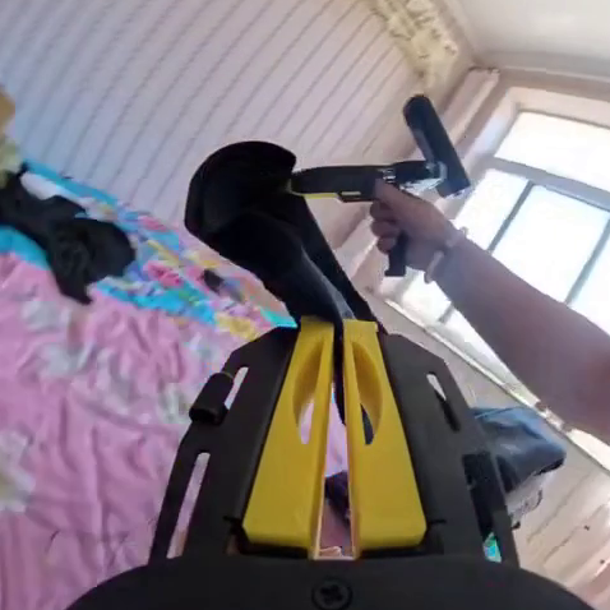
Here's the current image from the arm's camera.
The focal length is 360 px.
the spot at x=494, y=163 depth beyond the spot at x=544, y=179 - 0.41 m
farther object (the spot at x=368, y=287 | the spot at x=211, y=280) - The spot at x=368, y=287
the spot at x=167, y=276 z distance from camera - 1.41 m
viewer distance to the spot at x=207, y=101 - 1.96 m
the spot at x=550, y=541 depth from viewpoint - 1.35 m
the spot at x=550, y=541 to the spot at x=207, y=101 straight line - 3.16 m
Distance (the spot at x=167, y=276, the spot at x=211, y=280) - 0.27 m
the spot at x=544, y=179 distance from the spot at x=368, y=287 - 1.74 m
